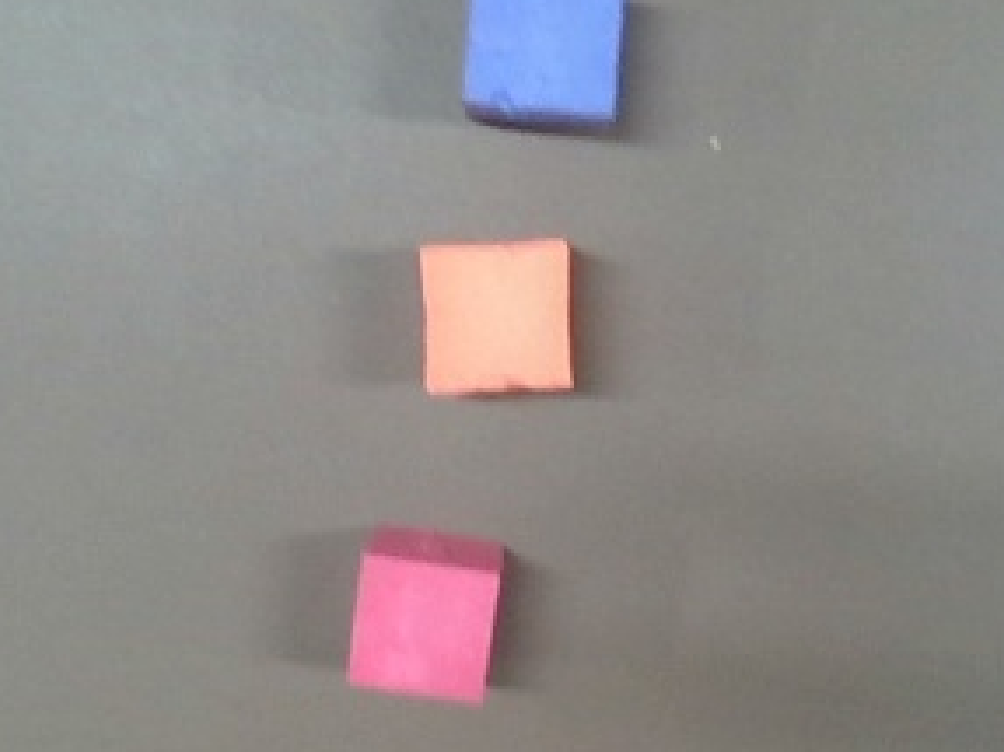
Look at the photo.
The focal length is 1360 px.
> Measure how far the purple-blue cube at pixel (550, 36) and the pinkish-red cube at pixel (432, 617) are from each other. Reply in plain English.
The straight-line distance between the purple-blue cube at pixel (550, 36) and the pinkish-red cube at pixel (432, 617) is 24.6 cm.
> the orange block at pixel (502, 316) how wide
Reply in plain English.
The orange block at pixel (502, 316) has a width of 6.2 cm.
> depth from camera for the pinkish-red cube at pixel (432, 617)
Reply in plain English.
The camera is separated from the pinkish-red cube at pixel (432, 617) by 58.7 cm.
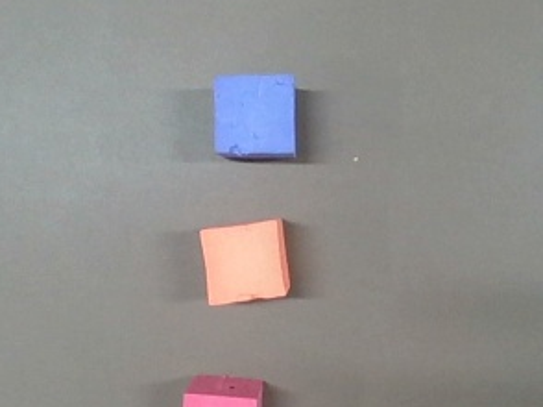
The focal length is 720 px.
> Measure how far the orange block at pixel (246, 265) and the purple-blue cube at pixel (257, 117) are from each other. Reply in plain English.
The straight-line distance between the orange block at pixel (246, 265) and the purple-blue cube at pixel (257, 117) is 11.3 cm.
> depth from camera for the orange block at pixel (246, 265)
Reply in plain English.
The camera is separated from the orange block at pixel (246, 265) by 55.8 cm.
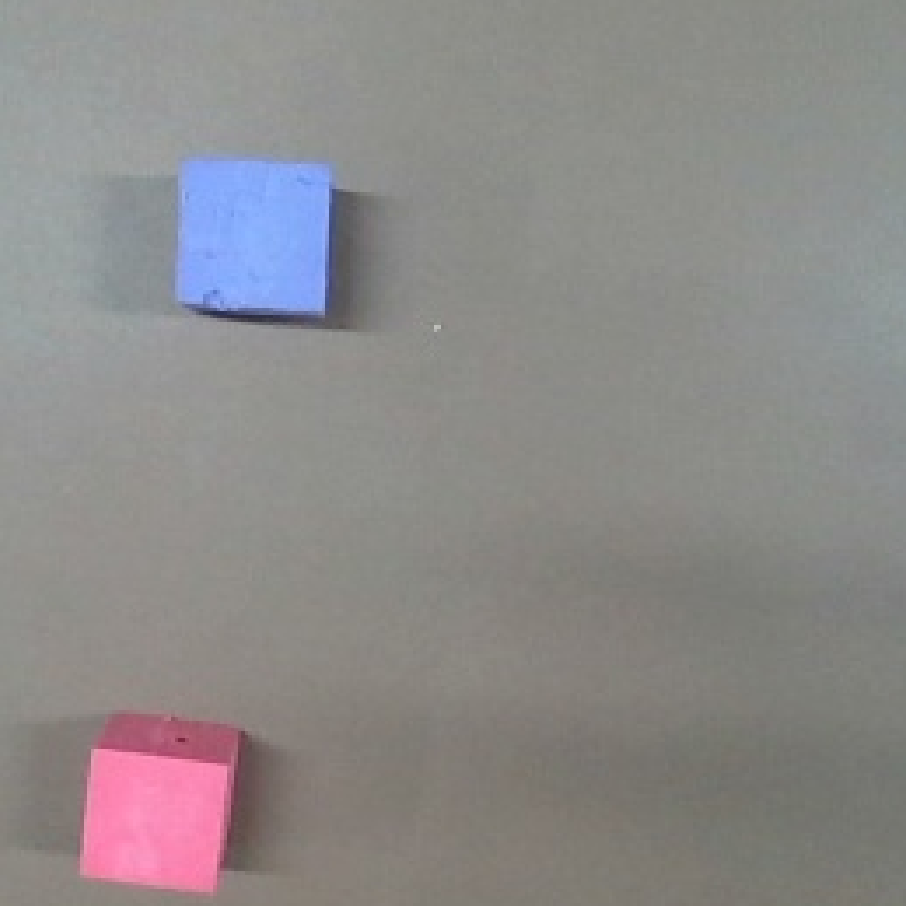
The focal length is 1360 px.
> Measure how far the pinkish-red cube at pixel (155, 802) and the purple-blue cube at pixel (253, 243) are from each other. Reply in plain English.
The straight-line distance between the pinkish-red cube at pixel (155, 802) and the purple-blue cube at pixel (253, 243) is 24.0 cm.
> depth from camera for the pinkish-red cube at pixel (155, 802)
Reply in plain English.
The camera is separated from the pinkish-red cube at pixel (155, 802) by 58.7 cm.
